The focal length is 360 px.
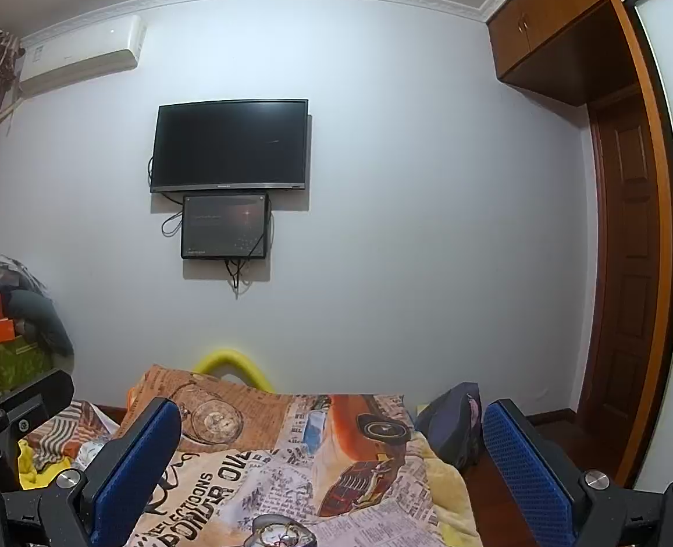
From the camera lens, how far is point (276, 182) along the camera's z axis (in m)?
1.52

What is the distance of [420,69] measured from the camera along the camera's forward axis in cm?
164.8

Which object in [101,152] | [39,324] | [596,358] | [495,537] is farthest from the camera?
[596,358]

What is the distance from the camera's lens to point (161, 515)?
397 millimetres

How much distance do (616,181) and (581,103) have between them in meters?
0.56

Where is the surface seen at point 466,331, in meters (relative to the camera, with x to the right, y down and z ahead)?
(0.663, 0.285, 1.728)

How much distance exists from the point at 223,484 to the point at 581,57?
2.10 m

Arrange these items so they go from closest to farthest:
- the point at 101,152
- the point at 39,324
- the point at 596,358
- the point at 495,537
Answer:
the point at 495,537 < the point at 39,324 < the point at 101,152 < the point at 596,358

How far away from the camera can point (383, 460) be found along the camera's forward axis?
0.71m

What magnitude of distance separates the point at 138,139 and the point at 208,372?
1.20 metres

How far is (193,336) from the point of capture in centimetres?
157.5

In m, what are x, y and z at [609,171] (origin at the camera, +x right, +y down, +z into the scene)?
(1.577, -0.624, 1.579)

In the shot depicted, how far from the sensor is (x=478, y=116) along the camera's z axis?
5.552 ft

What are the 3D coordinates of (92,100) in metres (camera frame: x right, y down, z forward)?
(-1.306, -0.972, 1.455)

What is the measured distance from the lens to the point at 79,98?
1.44m

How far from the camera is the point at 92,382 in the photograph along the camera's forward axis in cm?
151.2

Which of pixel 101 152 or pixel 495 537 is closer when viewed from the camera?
pixel 495 537

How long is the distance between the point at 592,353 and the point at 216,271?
2.14 m

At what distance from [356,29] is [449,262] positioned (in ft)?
4.36

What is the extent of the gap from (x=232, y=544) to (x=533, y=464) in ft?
1.63

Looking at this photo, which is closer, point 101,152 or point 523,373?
point 101,152

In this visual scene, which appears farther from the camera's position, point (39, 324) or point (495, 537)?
point (39, 324)

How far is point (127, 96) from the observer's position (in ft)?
4.86
